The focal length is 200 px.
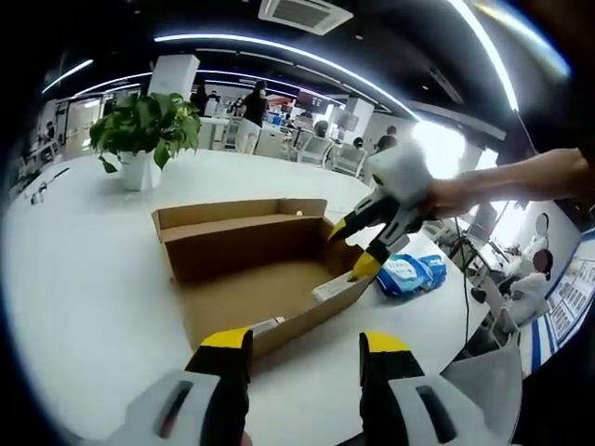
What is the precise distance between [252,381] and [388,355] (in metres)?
0.187

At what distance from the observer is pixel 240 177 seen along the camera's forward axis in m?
0.667

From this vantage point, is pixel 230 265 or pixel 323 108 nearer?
pixel 230 265

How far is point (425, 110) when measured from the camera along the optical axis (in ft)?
10.598

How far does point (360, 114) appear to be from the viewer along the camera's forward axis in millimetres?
4627

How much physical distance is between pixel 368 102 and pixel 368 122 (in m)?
0.649

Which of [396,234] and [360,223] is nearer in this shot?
[396,234]

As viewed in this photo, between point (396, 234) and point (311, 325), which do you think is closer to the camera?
point (396, 234)

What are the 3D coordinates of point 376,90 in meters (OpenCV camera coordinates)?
(1.694, -3.637, 3.434)

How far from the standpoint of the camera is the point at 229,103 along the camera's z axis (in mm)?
4334

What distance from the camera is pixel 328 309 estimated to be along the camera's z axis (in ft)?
0.871

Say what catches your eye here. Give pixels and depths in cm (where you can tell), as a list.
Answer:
- open brown shoe box [251,274]: 32.1 cm
- potted plant [145,136]
- white table [73,269]
- blue soft packet [409,271]: 41.7 cm

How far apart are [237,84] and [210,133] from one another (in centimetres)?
372.3

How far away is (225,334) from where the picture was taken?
3.65 inches

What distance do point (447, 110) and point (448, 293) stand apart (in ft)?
14.252

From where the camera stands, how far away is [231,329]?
229mm

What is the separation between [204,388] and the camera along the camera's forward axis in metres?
0.049

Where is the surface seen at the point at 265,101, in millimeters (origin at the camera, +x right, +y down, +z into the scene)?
(-561, -1918, 2135)
